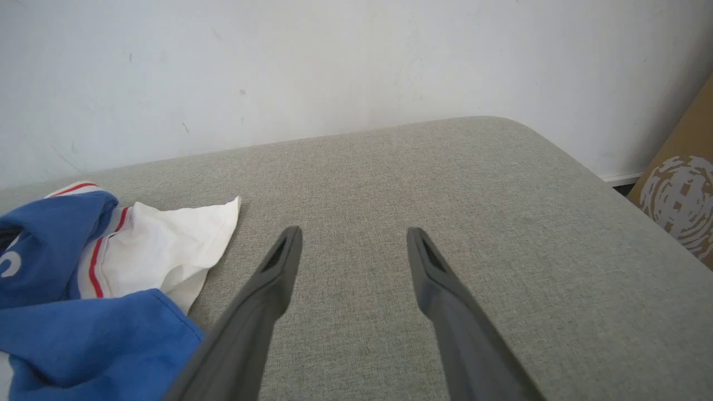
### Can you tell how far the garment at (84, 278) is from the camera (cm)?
roughly 21 centimetres

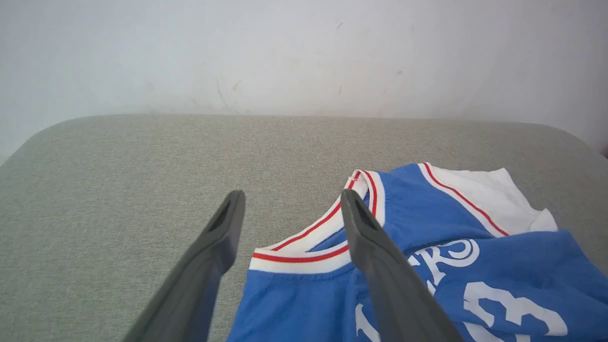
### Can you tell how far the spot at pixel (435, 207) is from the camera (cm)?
roughly 29 centimetres

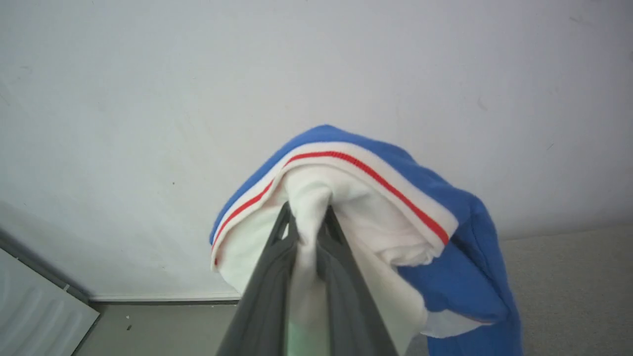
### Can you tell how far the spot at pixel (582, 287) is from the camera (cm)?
roughly 32 centimetres

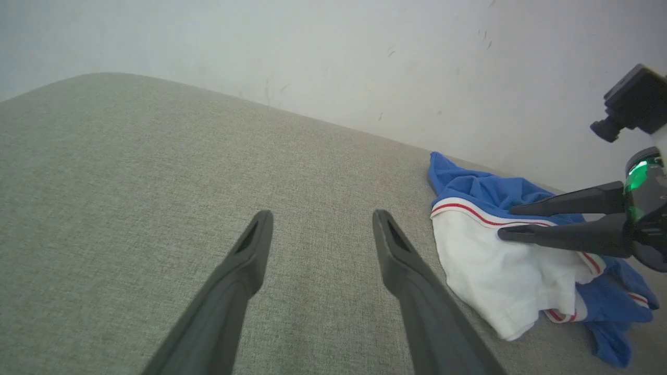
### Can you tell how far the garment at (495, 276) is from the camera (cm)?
roughly 20 centimetres

